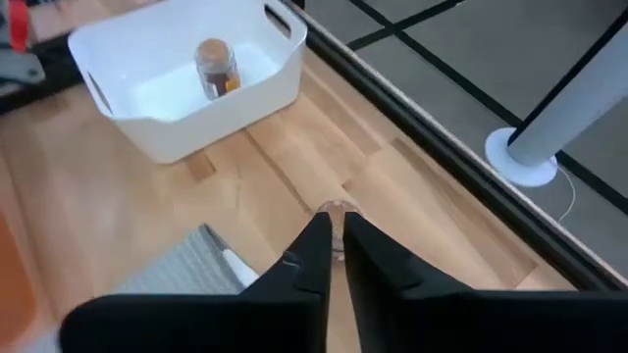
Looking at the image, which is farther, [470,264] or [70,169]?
[70,169]

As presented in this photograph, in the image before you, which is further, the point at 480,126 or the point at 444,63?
the point at 444,63

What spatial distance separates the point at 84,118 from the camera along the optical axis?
351mm

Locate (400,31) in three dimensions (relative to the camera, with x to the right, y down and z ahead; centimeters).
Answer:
(50.4, -81.2, 182.5)

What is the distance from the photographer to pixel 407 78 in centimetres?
161.9

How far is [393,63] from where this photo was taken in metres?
1.681

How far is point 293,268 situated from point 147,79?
1.233ft

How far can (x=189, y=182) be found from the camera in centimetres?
31.2

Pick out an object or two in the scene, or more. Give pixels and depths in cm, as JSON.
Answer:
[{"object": "white bin", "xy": [177, 147], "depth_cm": 30.6}]

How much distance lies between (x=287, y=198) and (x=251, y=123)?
9.9 centimetres

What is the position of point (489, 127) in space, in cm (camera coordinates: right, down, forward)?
(80.7, -21.0, 145.8)

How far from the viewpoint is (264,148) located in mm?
335

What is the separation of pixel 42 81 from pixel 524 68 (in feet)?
6.572

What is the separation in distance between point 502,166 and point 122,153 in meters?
1.391

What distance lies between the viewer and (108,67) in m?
0.325

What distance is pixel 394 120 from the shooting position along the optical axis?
13.89 inches

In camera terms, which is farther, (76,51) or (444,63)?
(444,63)

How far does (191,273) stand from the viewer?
0.851 ft
